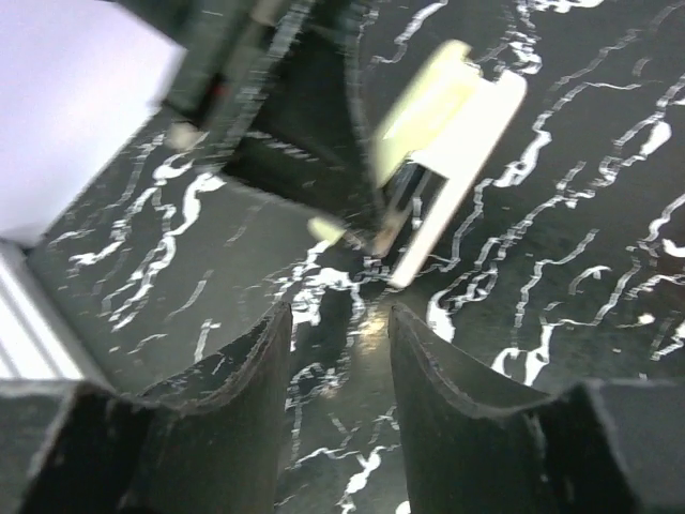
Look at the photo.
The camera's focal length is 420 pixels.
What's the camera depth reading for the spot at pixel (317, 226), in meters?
0.314
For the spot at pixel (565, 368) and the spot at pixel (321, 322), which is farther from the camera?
spot at pixel (321, 322)
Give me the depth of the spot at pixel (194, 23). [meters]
0.125
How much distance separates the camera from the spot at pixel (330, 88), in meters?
0.146
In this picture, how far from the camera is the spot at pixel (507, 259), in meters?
0.278
